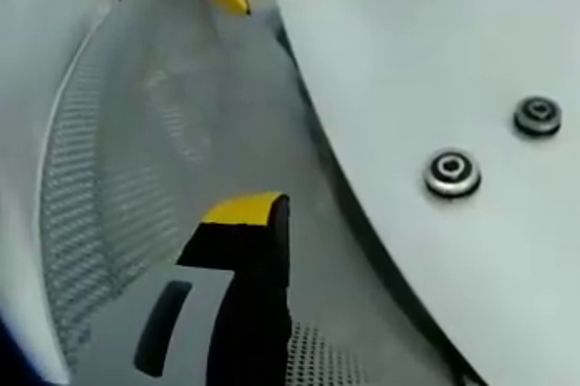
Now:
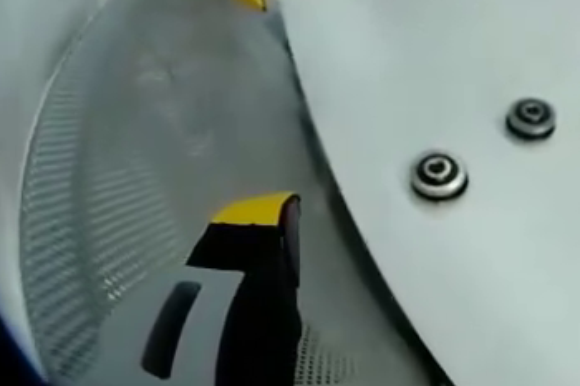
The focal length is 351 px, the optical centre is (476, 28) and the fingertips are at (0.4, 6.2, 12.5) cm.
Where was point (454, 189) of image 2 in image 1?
[467, 187]
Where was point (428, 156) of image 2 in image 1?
[441, 155]
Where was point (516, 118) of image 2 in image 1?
[523, 116]
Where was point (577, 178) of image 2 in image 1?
out of view
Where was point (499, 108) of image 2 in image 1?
[506, 107]
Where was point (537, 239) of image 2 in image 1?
[550, 234]
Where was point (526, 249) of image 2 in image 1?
[540, 244]
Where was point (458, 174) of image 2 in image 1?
[471, 172]
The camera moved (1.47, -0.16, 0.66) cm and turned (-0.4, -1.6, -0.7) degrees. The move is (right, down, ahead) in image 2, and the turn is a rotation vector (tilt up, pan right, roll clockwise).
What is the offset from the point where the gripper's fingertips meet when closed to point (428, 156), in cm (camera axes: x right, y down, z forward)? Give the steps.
Match in image 1: (441, 155)
Lens distortion: small
With the camera's turn undone = (441, 155) rotated by (0.4, 1.6, 0.7) degrees = (449, 152)
Shift in x = 449 − 428 = 21 px
Pixels from centre = 449 − 476 = -27 px
Depth = (focal length × move right − pixels from centre × move ahead) / shift = (351 × 1.47 − (-27) × 0.66) / 21 = (515.97 − (-17.82)) / 21 = 533.79 / 21 = 25.4 cm
Right of the camera ≈ -3.7 cm
Down from the camera ≈ 9.8 cm
From the fingertips = (right, down, depth) − fingertips = (-3.7, 9.8, 25.4) − (0.4, 6.2, 12.5) = (-4.1, 3.6, 12.9) cm
Is that point where the fingertips would close? no
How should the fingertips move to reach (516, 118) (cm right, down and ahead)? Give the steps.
Match in image 1: (523, 116)
Lens distortion: small
With the camera's turn undone = (523, 116) rotated by (0.4, 1.6, 0.7) degrees = (532, 114)
Shift in x = 532 − 516 = 16 px
Pixels from centre = 532 − 476 = 56 px
Depth = (focal length × move right − pixels from centre × move ahead) / shift = (351 × 1.47 − 56 × 0.66) / 16 = (515.97 − 36.96) / 16 = 479.01 / 16 = 29.9 cm
Right of the camera ≈ 3.5 cm
Down from the camera ≈ 7.9 cm
From the fingertips = (right, down, depth) − fingertips = (3.5, 7.9, 29.9) − (0.4, 6.2, 12.5) = (3.1, 1.7, 17.4) cm
Is that point where the fingertips would close? no
